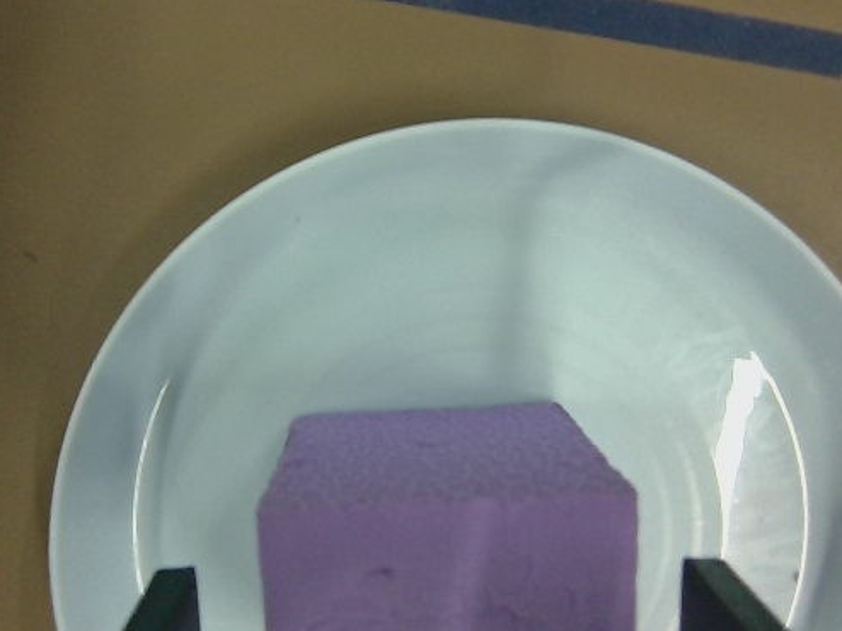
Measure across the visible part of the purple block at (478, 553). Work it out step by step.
Real size ~ 6.9 cm
Edge pixels: (259, 553), (636, 553)
Size in pixels = 636 - 259 = 377 px
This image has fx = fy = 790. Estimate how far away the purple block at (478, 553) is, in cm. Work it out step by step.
Depth = focal length * real size / size in pixels = 790 * 6.9 / 377 = 14.5 cm
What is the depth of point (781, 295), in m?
0.188
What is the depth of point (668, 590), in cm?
19.9
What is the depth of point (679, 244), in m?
0.189
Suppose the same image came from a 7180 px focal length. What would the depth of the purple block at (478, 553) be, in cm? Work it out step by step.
Depth = focal length * real size / size in pixels = 7180 * 6.9 / 377 = 131.4 cm
